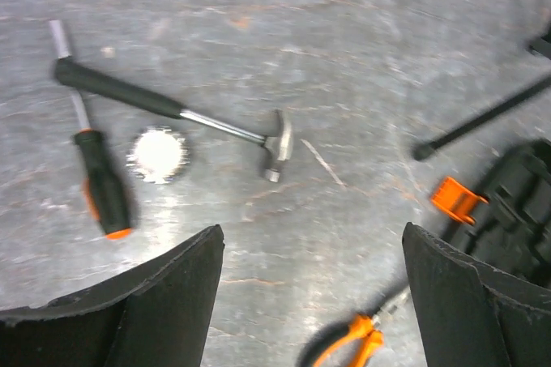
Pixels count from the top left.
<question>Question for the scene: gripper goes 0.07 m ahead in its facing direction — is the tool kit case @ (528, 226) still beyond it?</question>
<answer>yes</answer>
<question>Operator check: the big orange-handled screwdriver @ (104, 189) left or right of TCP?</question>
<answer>left</answer>
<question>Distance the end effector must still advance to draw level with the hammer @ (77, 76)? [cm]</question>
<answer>18.4 cm</answer>
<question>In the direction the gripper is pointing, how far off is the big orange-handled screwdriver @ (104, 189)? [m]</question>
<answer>0.111 m</answer>
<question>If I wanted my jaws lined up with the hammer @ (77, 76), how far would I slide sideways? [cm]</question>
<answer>20.2 cm left</answer>
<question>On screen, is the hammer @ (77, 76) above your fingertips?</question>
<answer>yes</answer>
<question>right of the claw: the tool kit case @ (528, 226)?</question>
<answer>yes</answer>
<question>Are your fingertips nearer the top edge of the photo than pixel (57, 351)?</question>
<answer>yes</answer>
